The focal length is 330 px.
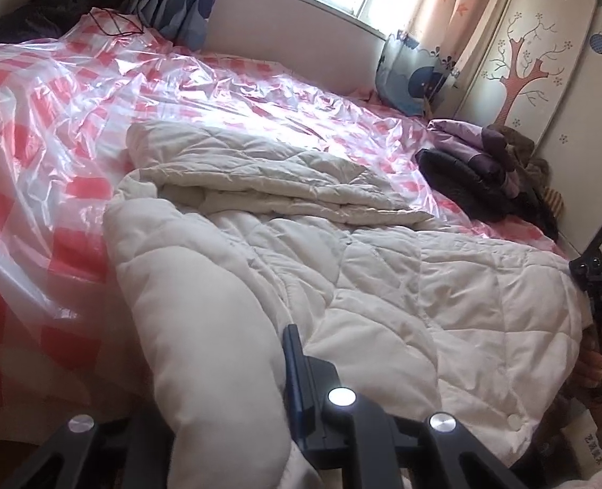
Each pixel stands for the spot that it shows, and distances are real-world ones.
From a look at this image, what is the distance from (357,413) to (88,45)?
1029 mm

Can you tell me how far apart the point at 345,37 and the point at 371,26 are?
181mm

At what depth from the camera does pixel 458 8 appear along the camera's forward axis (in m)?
1.277

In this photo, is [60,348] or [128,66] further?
[128,66]

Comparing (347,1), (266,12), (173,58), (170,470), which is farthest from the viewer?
(347,1)

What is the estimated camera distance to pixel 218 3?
105.6 cm

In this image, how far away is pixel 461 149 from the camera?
93.1 centimetres

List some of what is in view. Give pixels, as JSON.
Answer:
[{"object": "large cream quilted coat", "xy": [393, 282]}]

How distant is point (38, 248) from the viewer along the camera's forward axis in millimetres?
213

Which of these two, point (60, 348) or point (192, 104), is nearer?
point (60, 348)

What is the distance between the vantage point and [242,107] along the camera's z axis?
0.880 meters

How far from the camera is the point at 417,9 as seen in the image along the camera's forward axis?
4.193ft

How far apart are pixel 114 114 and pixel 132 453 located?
2.215 ft

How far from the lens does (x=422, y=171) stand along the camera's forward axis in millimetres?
953

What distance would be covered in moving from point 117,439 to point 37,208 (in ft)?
0.882

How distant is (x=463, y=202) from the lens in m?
0.880

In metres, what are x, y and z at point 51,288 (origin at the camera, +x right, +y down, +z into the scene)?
(-0.199, 0.034, 0.205)

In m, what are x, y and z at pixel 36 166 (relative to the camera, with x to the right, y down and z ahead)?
(-0.269, -0.085, 0.248)
